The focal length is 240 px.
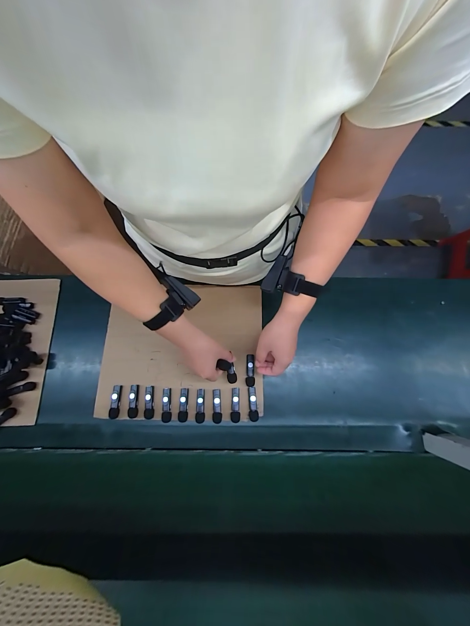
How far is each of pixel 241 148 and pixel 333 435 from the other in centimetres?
56.9

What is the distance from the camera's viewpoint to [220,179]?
8.06 inches

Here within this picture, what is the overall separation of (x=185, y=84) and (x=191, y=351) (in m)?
0.323

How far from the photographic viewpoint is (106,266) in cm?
31.2

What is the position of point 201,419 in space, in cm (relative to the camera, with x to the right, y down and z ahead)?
(-6.8, 21.5, 47.8)

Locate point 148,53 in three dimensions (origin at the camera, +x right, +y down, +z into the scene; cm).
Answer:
(-5.3, -16.1, 14.6)

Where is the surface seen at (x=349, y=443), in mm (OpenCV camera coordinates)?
(252, 288, 522)

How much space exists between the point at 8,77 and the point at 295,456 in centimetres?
66.3

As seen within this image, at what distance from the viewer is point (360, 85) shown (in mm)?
164

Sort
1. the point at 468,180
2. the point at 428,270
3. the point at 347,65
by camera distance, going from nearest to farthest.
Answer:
the point at 347,65 → the point at 428,270 → the point at 468,180

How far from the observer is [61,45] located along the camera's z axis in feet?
0.448

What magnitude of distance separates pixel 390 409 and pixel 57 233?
2.255ft

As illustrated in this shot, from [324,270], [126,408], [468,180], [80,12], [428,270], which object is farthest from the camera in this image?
[468,180]

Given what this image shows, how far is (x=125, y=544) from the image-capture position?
1.408 ft

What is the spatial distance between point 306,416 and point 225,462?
210mm

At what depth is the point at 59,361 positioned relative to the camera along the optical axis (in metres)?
0.566

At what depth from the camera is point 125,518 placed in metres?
0.448

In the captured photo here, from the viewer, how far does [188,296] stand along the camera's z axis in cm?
41.9

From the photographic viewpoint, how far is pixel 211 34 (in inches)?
5.58

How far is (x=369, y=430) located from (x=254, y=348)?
1.011ft

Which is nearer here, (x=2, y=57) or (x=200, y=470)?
(x=2, y=57)

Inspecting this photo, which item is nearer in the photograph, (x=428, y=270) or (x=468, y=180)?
(x=428, y=270)

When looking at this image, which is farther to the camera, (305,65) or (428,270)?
(428,270)
